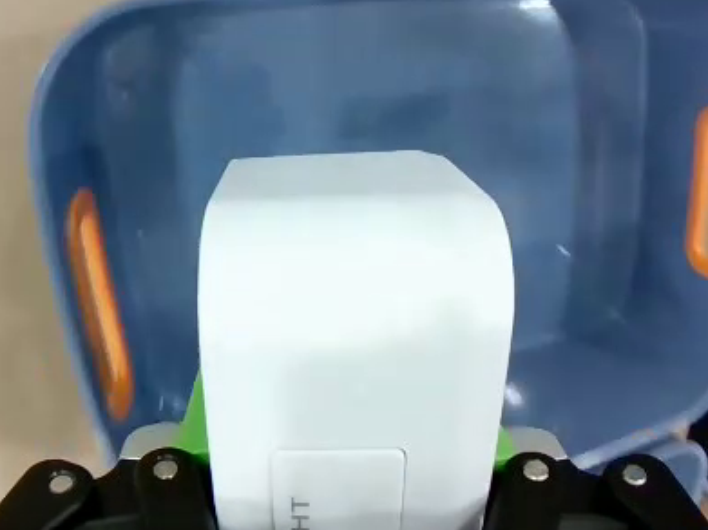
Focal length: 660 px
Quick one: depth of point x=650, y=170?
~0.318 metres
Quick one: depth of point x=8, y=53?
~0.233 metres
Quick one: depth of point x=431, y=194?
~0.098 metres
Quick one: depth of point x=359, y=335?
~0.092 metres
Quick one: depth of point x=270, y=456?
~0.097 metres
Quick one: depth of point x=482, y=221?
~0.093 metres
